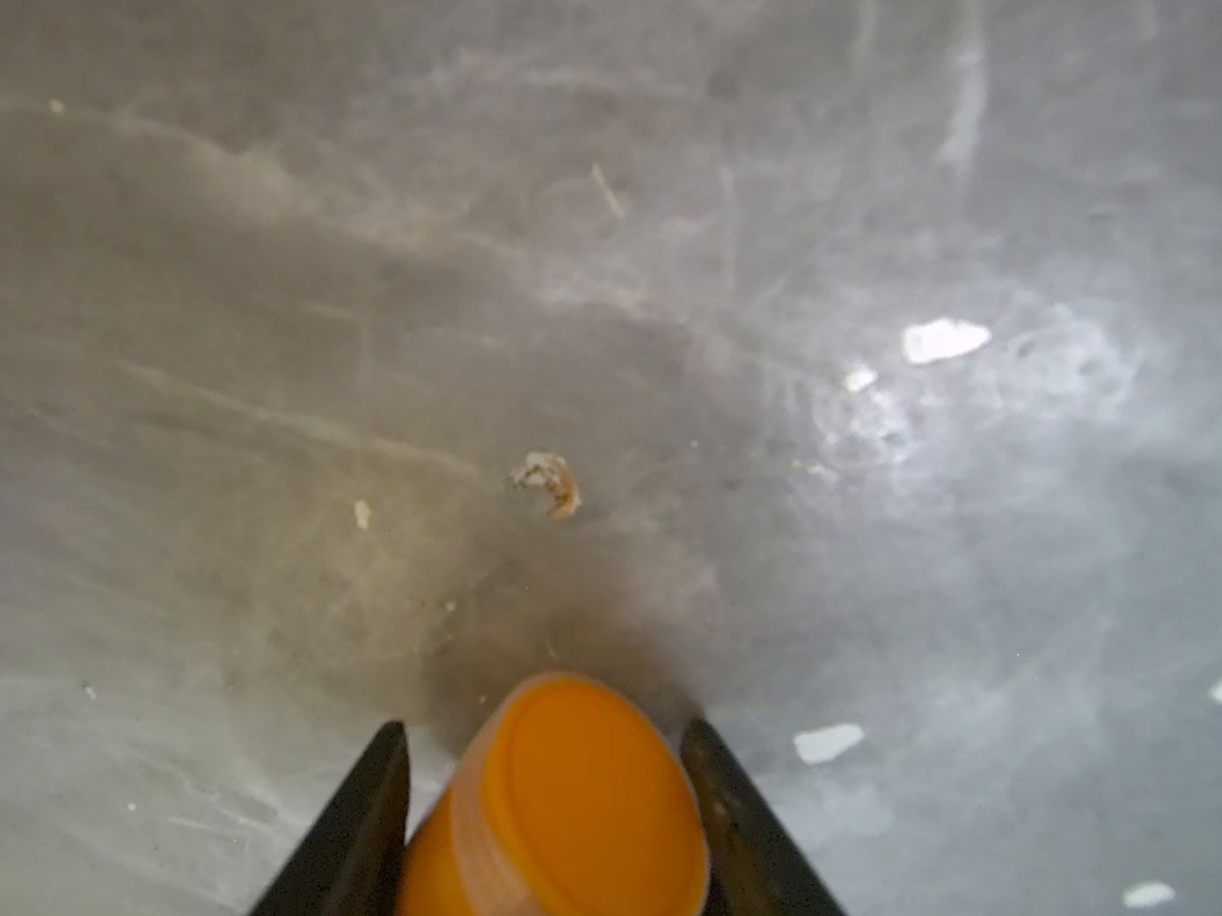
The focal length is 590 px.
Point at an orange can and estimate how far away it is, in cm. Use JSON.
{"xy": [558, 849], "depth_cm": 6.8}
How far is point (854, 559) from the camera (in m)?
0.079
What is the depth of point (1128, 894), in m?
0.093
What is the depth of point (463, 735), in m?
0.103
